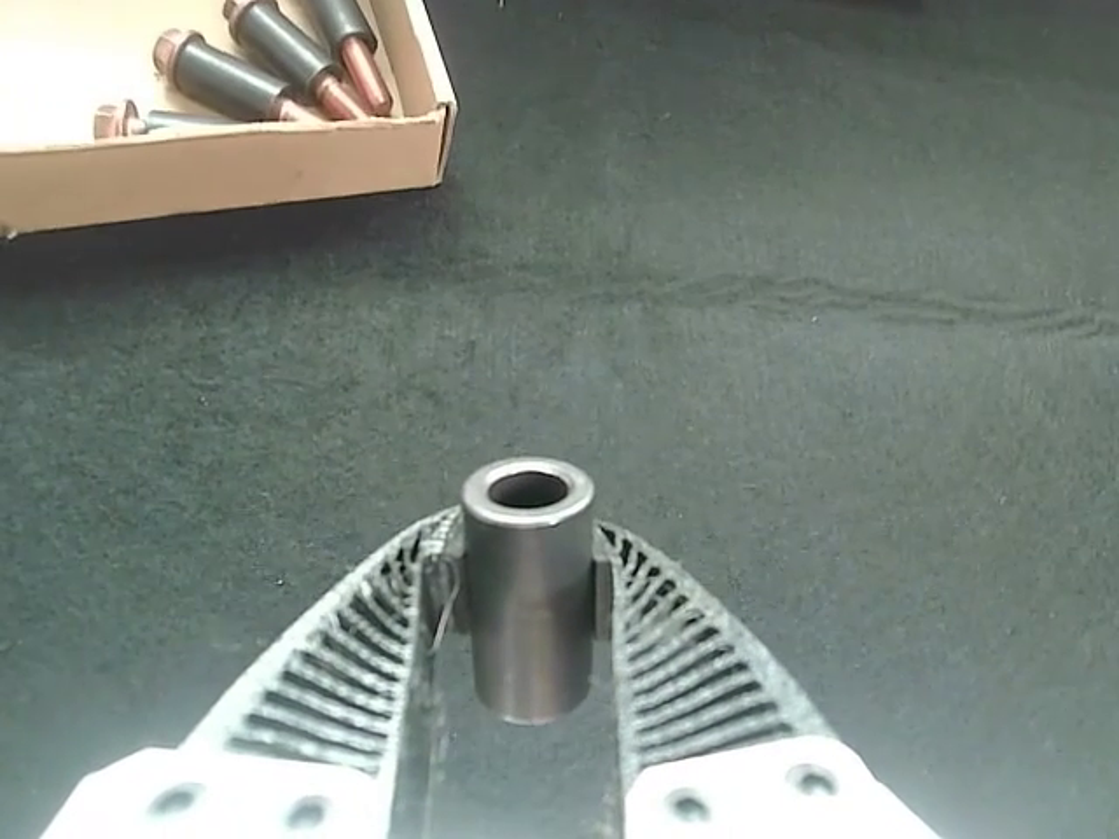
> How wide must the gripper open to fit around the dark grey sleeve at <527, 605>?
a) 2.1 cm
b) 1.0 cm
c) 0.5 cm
a
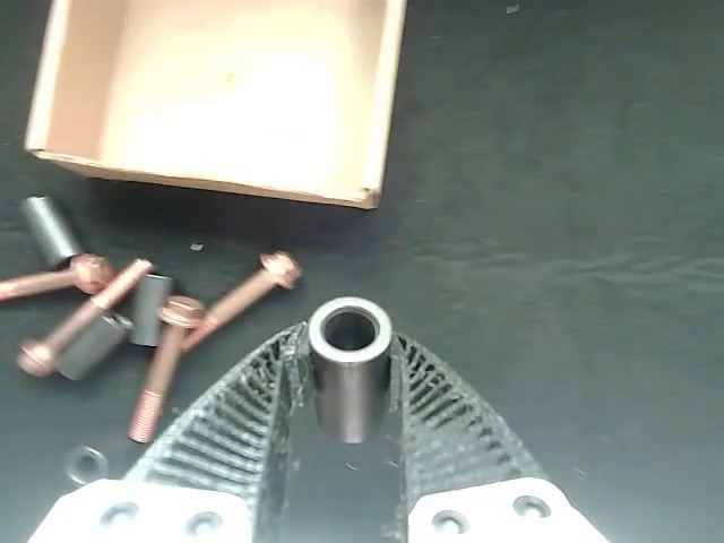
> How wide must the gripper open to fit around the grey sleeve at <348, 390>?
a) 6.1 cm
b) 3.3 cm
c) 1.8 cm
c
